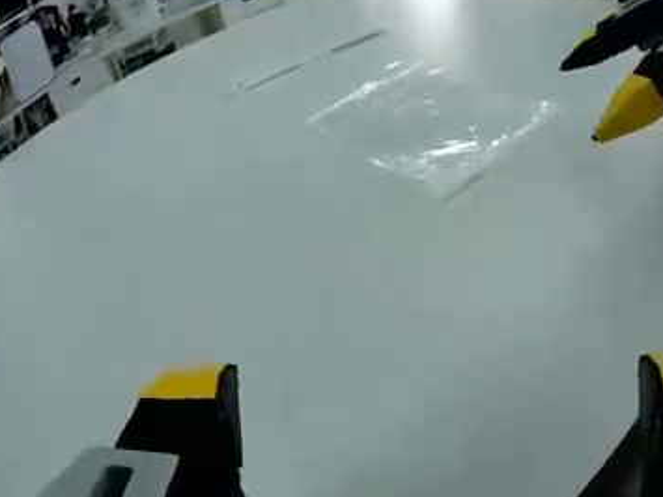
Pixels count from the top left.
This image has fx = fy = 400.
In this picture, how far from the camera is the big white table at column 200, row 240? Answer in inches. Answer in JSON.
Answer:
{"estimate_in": 12.8}
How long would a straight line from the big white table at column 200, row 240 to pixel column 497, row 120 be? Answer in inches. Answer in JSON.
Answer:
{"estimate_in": 11.3}
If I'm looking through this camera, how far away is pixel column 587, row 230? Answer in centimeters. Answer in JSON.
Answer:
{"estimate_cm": 21.6}
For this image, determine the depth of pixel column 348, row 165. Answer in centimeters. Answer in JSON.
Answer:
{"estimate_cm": 33.9}
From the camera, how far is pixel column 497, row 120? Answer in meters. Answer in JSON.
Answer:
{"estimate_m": 0.328}
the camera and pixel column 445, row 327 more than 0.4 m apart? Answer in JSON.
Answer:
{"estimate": false}
